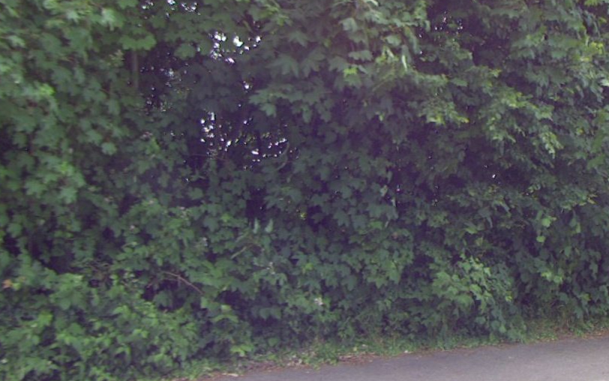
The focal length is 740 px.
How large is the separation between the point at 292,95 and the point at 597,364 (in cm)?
410

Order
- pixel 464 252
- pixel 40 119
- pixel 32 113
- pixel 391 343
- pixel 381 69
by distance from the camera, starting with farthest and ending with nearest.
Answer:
pixel 464 252
pixel 391 343
pixel 381 69
pixel 32 113
pixel 40 119

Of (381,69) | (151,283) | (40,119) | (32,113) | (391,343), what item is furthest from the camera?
(391,343)

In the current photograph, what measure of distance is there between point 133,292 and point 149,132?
137 cm

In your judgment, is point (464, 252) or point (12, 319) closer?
point (12, 319)

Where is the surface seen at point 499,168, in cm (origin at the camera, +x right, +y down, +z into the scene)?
(258, -27, 978)

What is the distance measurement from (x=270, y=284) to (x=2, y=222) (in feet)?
8.31

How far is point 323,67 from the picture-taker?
21.9ft

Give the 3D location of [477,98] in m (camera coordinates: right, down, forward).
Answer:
(1.74, -0.88, 7.45)

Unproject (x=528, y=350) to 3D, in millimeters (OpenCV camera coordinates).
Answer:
(2387, 1644, 7805)

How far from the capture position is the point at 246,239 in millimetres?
7155

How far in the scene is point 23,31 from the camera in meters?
5.68

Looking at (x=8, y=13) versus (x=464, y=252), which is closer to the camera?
(x=8, y=13)

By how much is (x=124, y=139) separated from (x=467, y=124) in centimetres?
349

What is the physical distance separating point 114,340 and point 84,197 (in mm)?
1252

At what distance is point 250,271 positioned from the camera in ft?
22.9

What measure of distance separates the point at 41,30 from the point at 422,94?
138 inches

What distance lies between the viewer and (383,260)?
745 centimetres

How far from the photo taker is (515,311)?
9240 millimetres

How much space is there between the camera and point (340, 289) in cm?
779

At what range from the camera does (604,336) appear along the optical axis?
347 inches

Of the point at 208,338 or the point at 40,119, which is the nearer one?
the point at 40,119

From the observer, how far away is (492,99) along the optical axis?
23.2 ft
